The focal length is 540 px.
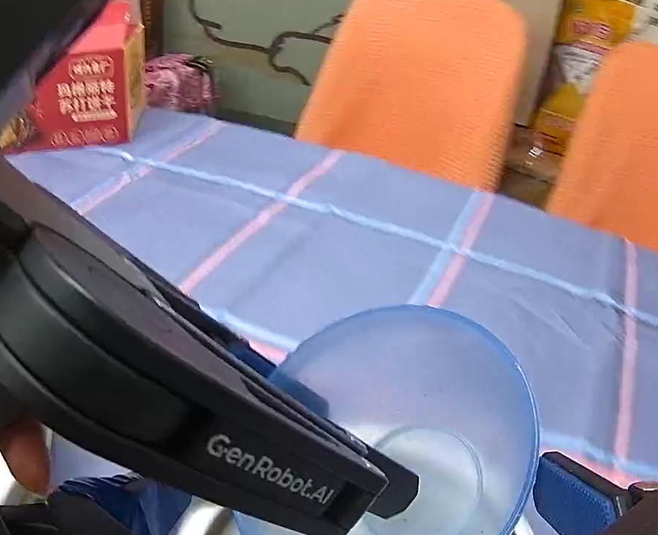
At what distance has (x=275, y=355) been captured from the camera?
323 mm

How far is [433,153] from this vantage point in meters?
0.898

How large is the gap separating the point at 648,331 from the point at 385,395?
0.308 metres

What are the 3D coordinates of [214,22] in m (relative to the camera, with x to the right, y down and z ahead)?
(-0.370, -0.778, 1.592)

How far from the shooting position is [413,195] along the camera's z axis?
49.7cm

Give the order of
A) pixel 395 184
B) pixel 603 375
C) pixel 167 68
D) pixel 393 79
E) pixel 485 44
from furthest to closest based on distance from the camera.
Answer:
pixel 167 68, pixel 393 79, pixel 485 44, pixel 395 184, pixel 603 375

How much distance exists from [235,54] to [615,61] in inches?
46.68

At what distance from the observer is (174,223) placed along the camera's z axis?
43.2 cm

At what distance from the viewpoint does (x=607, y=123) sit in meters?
0.794

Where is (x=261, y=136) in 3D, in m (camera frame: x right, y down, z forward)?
(-0.073, -0.141, 0.578)

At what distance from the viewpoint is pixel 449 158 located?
0.882 meters

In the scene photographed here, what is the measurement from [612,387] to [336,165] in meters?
0.329

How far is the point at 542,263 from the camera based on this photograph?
1.390 ft

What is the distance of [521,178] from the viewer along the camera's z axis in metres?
1.090

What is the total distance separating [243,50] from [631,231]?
4.133 feet

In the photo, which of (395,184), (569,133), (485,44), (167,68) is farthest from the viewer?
(167,68)

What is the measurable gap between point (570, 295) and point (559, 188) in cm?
51.7

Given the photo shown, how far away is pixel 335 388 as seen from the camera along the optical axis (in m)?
0.160

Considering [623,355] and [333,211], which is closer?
[623,355]

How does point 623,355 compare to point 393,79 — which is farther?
point 393,79

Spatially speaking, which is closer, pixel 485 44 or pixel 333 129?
pixel 485 44

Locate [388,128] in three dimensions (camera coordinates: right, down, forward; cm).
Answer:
(10.0, -24.3, 93.2)

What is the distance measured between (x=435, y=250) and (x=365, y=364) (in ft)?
0.917
